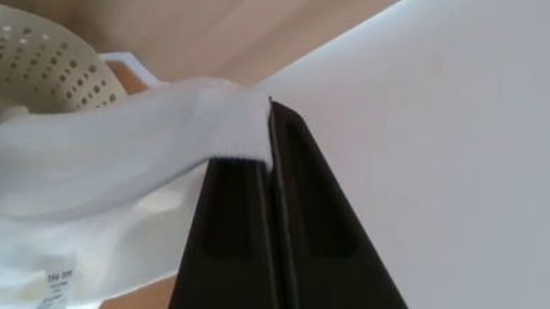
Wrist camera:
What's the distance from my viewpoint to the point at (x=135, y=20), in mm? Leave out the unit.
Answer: 1115
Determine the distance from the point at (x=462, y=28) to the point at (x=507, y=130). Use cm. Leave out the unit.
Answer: 21.2
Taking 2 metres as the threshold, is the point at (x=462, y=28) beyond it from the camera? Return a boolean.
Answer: false
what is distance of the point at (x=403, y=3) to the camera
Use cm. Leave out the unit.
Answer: 94.3
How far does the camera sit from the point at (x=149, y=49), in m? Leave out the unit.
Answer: 1.237
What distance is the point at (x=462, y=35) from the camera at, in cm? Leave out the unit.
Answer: 82.3
